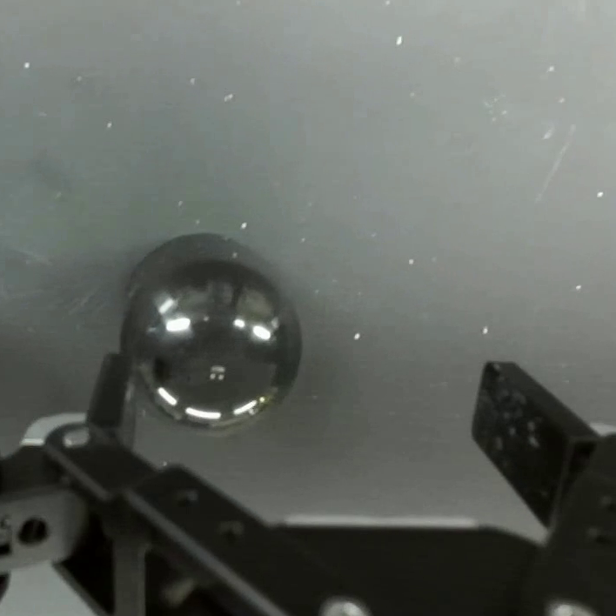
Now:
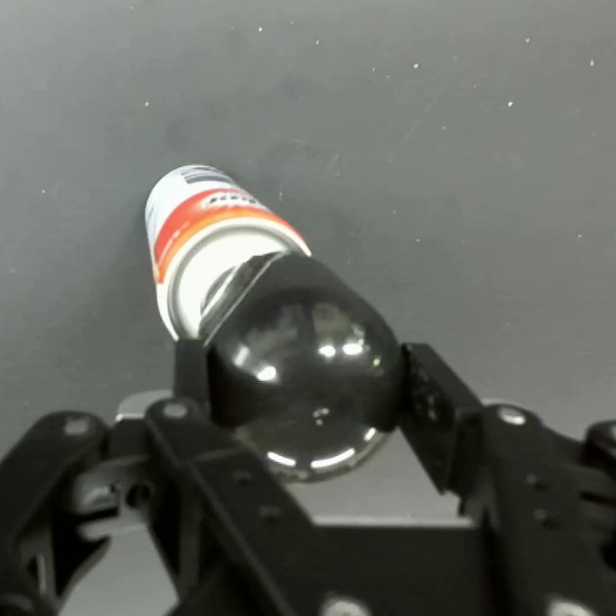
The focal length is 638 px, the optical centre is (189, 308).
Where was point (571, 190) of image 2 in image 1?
[398, 482]
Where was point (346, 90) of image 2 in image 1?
[130, 214]
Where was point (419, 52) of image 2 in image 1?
[256, 209]
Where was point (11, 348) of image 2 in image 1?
out of view
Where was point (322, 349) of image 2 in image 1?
moved
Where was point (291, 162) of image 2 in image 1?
[13, 279]
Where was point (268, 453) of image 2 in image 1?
moved
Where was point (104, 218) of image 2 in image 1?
out of view
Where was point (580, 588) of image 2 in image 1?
on the gripper
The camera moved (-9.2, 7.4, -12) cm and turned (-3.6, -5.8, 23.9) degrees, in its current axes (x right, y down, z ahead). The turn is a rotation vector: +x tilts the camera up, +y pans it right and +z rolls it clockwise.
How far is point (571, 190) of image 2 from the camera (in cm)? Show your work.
Match in image 1: (398, 482)
Lens distortion: small
Corrected for the turn = (398, 482) rotated by (3.6, 5.8, -23.9) degrees = (515, 332)
Shift in y = 332 − 190 = 142 px
Pixels from centre = 332 − 308 = 24 px
Depth = (focal length × move down − pixels from centre × move ahead) ÷ shift = (638 × 7.4 − 24 × (-12)) ÷ 142 = (4721.2 − (-288)) ÷ 142 = 5009.2 ÷ 142 = 35.3 cm
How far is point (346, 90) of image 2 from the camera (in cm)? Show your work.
Match in image 1: (130, 214)
Lens distortion: small
Corrected for the turn = (130, 214) rotated by (3.6, 5.8, -23.9) degrees = (151, 193)
Shift in x = 151 − 346 = -195 px
Pixels from centre = 151 − 189 = -38 px
Depth = (focal length × move right − pixels from centre × move ahead) ÷ shift = (638 × (-9.2) − (-38) × (-12)) ÷ (-195) = (-5869.6 − 456) ÷ (-195) = -6325.6 ÷ (-195) = 32.4 cm
